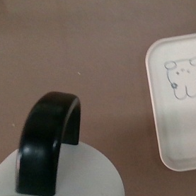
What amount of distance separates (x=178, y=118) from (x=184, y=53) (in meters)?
0.11

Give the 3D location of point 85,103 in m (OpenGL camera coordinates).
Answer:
(-0.020, -0.010, -0.468)

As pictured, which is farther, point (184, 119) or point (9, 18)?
point (9, 18)

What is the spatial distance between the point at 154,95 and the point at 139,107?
0.105 feet

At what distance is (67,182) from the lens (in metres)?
0.13

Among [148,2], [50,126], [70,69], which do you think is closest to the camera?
[50,126]

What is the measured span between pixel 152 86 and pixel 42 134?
1.146ft

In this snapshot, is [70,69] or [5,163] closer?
[5,163]

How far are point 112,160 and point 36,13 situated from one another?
0.876ft

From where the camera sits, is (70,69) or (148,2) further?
(70,69)

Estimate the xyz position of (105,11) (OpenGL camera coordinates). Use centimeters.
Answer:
(1.3, 13.4, -44.6)

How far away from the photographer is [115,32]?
447mm

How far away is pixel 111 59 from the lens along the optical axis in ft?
1.49

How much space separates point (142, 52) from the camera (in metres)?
0.44

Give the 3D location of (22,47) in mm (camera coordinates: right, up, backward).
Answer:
(-118, 79, -474)

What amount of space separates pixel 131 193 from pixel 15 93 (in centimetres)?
26.2

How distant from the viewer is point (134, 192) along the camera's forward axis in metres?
0.47

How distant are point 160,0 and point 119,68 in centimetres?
12.2

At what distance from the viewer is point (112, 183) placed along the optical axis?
0.494 feet

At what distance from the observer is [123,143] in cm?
46.5

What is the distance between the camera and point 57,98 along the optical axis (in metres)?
0.13

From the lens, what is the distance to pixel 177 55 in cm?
43.3

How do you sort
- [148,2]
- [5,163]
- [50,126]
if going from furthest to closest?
[148,2] > [5,163] > [50,126]
